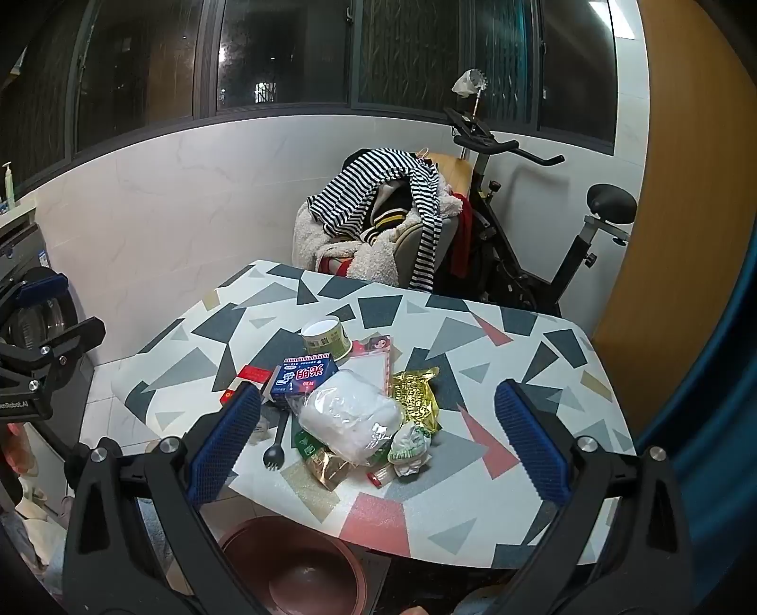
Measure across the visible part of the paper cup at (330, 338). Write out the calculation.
Real span ~ 7.2 cm
Edge pixels: (305, 348), (345, 334)
Span in pixels = sqrt((345 - 305)**2 + (348 - 334)**2) = 42 px
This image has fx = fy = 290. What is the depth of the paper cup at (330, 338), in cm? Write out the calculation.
Distance from the camera = focal length * real span / span in pixels = 290 * 7.2 / 42 = 49.7 cm
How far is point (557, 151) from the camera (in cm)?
101.7
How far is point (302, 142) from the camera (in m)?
1.099
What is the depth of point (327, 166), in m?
1.214
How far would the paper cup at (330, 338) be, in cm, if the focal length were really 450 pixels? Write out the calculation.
Distance from the camera = focal length * real span / span in pixels = 450 * 7.2 / 42 = 77.1 cm
